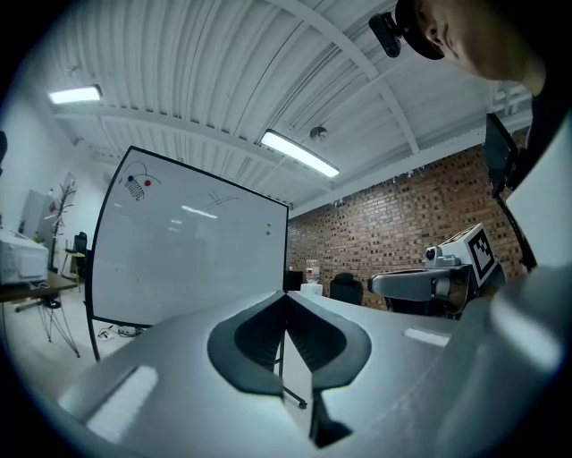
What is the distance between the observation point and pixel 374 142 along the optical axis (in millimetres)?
1609

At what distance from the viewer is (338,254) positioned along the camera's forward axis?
229.4cm

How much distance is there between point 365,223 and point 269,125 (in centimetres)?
202.0

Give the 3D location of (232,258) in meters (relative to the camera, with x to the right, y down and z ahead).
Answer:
(-0.321, 0.192, 0.776)

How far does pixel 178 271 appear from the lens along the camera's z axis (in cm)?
55.9

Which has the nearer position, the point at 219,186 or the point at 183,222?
the point at 183,222

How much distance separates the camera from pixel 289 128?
5.188 feet

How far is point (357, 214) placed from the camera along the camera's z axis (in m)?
2.124

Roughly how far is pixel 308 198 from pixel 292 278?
1.979m

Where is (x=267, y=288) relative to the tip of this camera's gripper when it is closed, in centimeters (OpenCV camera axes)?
(-13.8, 38.8, 79.7)

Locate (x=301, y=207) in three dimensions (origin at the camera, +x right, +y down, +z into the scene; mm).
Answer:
(413, -512, 3529)

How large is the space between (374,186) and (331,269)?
64.02 inches

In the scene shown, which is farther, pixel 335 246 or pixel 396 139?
pixel 335 246

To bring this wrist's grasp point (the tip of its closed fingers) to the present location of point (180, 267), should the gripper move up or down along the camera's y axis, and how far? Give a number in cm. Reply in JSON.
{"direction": "down", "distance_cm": 15.3}

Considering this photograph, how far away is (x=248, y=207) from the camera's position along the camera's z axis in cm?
90.7

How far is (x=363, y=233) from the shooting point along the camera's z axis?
78.13 inches

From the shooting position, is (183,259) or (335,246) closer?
(183,259)

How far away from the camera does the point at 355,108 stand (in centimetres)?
118.9

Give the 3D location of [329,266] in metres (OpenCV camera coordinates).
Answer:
(0.808, 0.741, 2.404)

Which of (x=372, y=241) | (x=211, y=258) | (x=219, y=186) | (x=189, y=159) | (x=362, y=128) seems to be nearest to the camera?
(x=211, y=258)

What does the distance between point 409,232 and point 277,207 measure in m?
1.725

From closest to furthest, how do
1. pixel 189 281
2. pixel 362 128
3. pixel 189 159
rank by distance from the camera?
pixel 189 281 → pixel 362 128 → pixel 189 159

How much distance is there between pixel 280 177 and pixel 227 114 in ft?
5.102

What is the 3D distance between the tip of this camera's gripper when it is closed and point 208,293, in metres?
0.756

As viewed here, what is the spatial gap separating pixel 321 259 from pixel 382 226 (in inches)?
50.74

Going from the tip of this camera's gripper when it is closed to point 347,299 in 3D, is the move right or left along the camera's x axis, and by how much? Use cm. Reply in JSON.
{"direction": "right", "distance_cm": 91.3}

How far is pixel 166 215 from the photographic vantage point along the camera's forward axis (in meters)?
0.558
